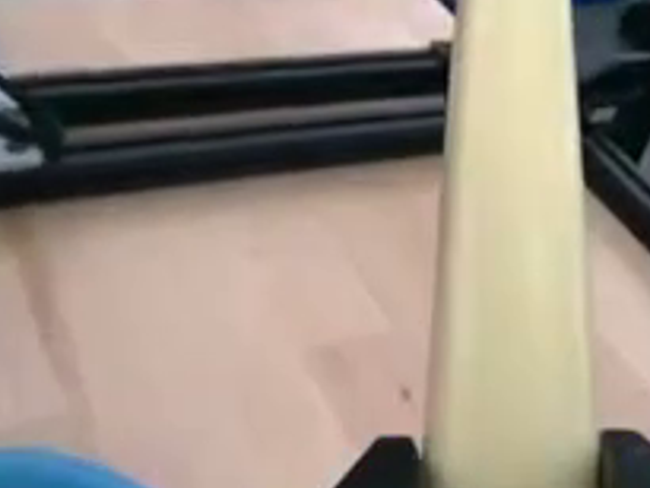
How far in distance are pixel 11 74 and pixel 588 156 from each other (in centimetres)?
29.6

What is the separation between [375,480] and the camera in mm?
90

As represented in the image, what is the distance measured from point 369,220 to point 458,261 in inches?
14.92

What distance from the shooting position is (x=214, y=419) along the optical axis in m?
0.38

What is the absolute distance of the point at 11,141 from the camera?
0.45 meters

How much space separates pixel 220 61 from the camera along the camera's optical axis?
1.853 ft

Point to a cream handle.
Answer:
[512, 267]

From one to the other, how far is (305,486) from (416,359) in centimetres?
8.5

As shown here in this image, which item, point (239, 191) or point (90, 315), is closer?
point (90, 315)

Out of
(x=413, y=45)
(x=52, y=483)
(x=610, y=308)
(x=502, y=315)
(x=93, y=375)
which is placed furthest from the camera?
(x=413, y=45)

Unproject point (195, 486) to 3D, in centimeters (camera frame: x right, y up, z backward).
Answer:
(-4.4, -8.4, -35.3)

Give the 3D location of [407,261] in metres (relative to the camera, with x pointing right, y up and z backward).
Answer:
(0.038, -0.008, -0.470)

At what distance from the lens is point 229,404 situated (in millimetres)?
385

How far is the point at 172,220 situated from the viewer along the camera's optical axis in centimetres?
46.1

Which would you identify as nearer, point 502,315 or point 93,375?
point 502,315

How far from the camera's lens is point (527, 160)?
11.5 cm

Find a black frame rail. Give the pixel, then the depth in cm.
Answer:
(172, 87), 51.3 cm

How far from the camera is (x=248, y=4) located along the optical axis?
0.62 meters

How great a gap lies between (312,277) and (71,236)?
0.10 metres
